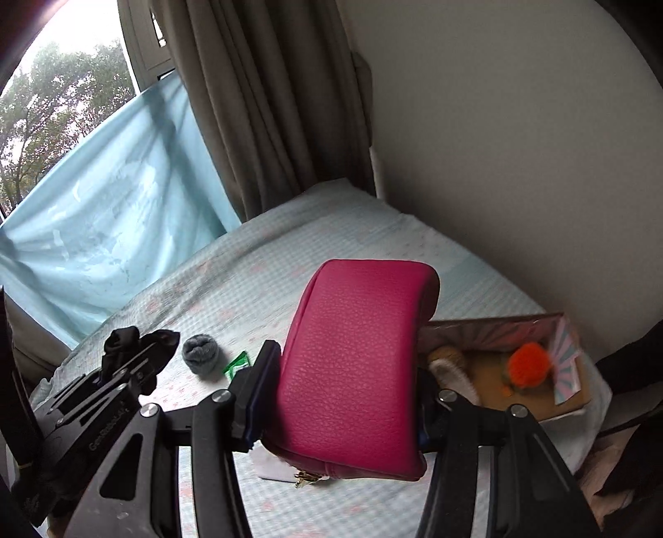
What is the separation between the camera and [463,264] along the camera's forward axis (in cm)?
53.2

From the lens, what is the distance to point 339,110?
77.9cm

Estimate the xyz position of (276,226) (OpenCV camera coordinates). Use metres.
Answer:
(-0.161, -0.162, 0.728)

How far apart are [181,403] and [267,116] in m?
0.834

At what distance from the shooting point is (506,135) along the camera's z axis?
0.403m

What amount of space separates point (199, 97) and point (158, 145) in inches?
11.31

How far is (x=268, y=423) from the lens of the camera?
8.0 cm

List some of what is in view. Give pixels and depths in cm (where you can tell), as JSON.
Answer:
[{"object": "wall", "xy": [518, 166], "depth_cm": 42.1}, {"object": "pale bottle", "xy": [454, 373], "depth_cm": 34.2}, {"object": "open pink cardboard box", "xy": [568, 356]}, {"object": "orange pom-pom", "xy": [528, 364], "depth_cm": 29.5}, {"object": "pink zip pouch", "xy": [356, 364], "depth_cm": 8.7}]

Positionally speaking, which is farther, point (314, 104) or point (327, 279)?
point (314, 104)

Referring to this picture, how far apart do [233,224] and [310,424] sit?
998 millimetres

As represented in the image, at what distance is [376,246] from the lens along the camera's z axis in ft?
2.042

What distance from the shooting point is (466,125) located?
48.4cm

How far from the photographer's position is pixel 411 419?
7.2 cm

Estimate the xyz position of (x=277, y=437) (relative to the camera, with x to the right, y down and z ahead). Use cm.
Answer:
(-1.9, 5.5, 7.6)

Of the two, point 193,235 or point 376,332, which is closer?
point 376,332

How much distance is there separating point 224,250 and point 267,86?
0.563 m

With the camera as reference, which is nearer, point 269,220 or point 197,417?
point 197,417

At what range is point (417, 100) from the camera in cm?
56.4
